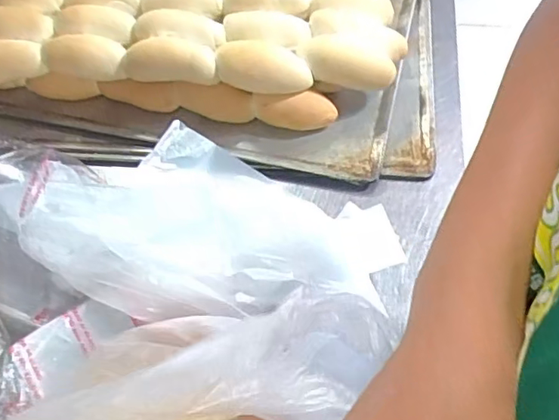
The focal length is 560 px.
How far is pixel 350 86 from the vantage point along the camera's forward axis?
0.53m

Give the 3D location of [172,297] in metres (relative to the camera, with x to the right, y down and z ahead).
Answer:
(-0.082, 0.067, 0.430)

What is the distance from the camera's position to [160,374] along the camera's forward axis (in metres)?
0.24

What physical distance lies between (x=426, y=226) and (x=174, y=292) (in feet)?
0.74

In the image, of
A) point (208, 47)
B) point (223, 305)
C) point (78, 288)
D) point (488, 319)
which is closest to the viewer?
point (488, 319)

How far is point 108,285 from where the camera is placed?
45.9 cm

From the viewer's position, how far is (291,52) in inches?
20.21

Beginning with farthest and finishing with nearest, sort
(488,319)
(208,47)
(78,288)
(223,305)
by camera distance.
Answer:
(208,47) > (78,288) > (223,305) > (488,319)

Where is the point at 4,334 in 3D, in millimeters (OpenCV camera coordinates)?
(-208, 94, 420)

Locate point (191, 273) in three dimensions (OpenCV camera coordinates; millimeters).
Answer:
(-69, 49, 436)

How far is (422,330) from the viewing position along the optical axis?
22.3 centimetres

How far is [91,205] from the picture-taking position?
1.453 ft

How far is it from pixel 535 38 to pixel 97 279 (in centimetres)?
36.2

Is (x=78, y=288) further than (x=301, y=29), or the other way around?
(x=301, y=29)

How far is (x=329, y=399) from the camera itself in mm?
269

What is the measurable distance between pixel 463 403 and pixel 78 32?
48.8cm

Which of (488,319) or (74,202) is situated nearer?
(488,319)

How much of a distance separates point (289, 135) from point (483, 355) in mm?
368

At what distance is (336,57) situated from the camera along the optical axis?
1.684 feet

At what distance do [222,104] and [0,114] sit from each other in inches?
9.50

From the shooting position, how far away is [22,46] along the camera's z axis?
1.736 feet

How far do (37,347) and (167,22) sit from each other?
31.1 cm
